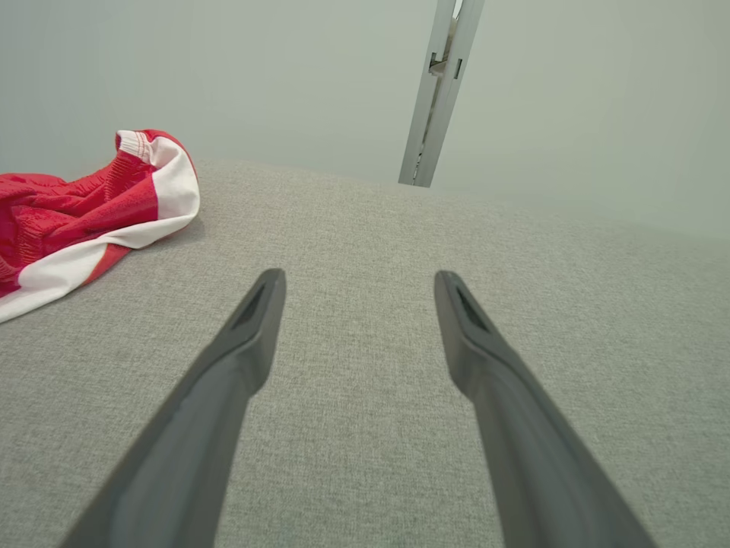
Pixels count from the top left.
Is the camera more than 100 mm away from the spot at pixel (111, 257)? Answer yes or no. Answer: Yes
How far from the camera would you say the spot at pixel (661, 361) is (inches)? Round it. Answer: About 11 in.
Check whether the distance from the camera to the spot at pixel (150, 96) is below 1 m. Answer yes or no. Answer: Yes
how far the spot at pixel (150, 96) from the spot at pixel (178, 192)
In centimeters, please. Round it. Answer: ~57 cm
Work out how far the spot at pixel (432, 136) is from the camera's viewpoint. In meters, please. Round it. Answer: About 0.77 m from the camera.
